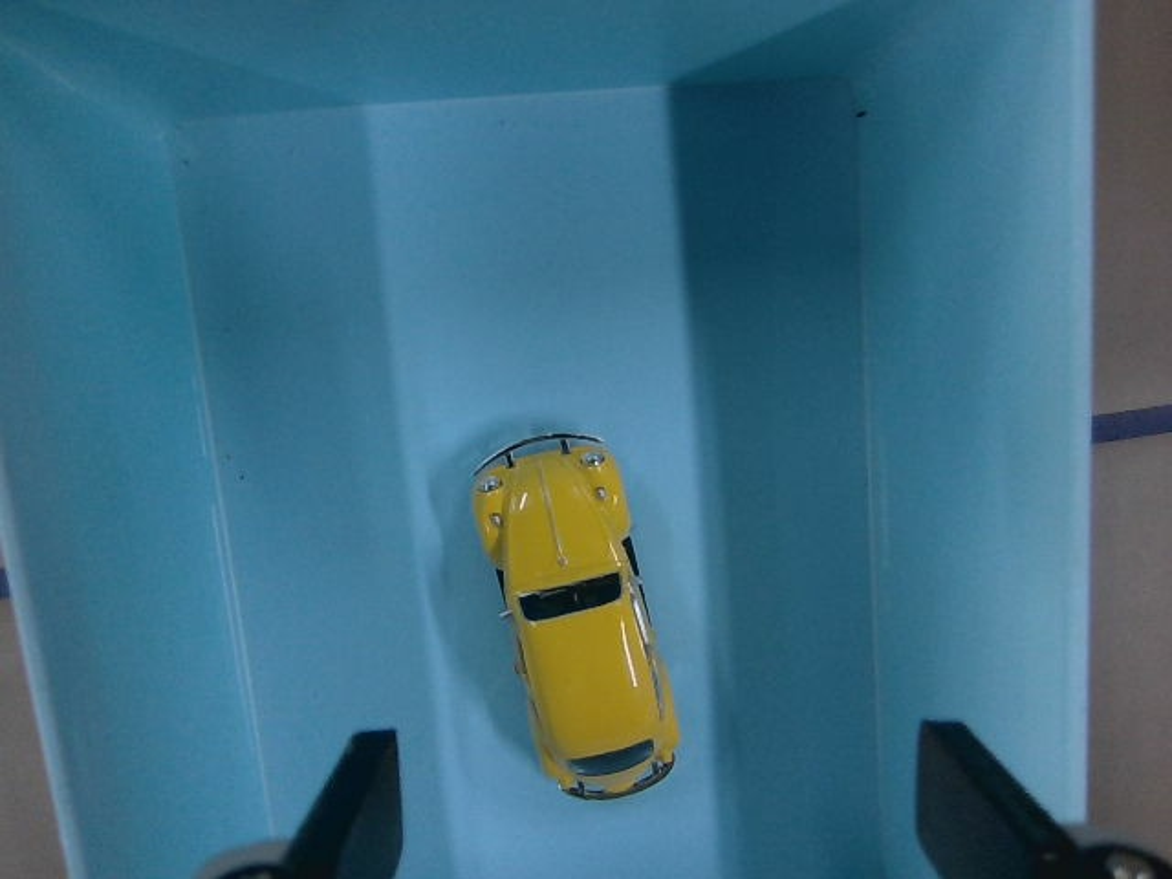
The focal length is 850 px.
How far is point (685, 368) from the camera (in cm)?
27.7
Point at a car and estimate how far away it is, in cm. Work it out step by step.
Location: (552, 513)
Endpoints: (533, 436), (622, 795)
Size in the image = √((622 − 533)² + (795 − 436)²) = 370 px
Real size ≈ 11.8 cm
Distance from the camera = focal length × real size ÷ size in the image = 850 × 11.8 ÷ 370 = 27.1 cm
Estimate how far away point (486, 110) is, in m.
0.261
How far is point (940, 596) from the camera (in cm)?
25.5
